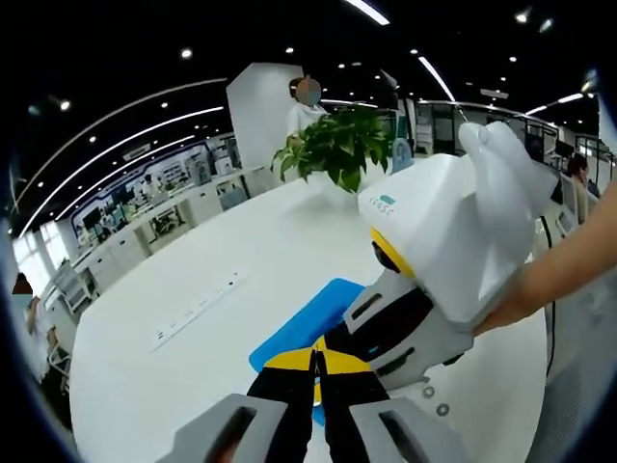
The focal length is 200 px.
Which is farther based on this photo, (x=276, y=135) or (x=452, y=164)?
(x=276, y=135)

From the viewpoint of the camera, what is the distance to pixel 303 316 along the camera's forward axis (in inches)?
9.84

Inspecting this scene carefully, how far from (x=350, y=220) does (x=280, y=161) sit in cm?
29.0

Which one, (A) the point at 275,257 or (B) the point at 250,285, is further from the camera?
(A) the point at 275,257

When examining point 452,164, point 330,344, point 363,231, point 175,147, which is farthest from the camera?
point 175,147

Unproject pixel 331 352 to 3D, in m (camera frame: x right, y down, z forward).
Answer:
(0.007, 0.058, 0.102)

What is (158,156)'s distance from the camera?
11.184 feet

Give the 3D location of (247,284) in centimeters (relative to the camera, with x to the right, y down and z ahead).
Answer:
(-14.8, 7.6, 40.1)

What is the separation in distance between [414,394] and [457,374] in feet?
0.20

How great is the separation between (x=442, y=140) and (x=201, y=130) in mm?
6181

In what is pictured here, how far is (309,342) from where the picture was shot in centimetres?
25.7

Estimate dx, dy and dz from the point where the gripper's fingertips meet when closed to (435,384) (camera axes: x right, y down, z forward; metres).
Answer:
(0.135, 0.102, 0.053)

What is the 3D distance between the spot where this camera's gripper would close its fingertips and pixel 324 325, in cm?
17.2

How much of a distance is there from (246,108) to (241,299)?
2.99 metres

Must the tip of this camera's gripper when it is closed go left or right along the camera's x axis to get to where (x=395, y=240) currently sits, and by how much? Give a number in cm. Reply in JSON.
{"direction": "right", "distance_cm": 2.3}

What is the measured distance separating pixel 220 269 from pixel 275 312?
0.23 meters

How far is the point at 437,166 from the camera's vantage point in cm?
6.5

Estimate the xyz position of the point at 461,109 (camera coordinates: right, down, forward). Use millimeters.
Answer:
(3631, -3514, 3238)

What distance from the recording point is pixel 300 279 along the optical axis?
1.272ft

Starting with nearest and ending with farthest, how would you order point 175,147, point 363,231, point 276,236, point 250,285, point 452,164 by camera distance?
1. point 452,164
2. point 250,285
3. point 363,231
4. point 276,236
5. point 175,147

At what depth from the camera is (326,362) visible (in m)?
0.09

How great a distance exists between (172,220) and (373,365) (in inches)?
189.00

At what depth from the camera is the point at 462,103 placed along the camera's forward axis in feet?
10.23

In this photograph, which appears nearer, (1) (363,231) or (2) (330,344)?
(2) (330,344)

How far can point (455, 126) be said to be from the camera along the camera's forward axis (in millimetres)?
3609

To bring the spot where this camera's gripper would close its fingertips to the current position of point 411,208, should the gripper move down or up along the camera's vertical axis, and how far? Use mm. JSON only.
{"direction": "up", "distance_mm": 72}

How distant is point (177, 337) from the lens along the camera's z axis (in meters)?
0.29
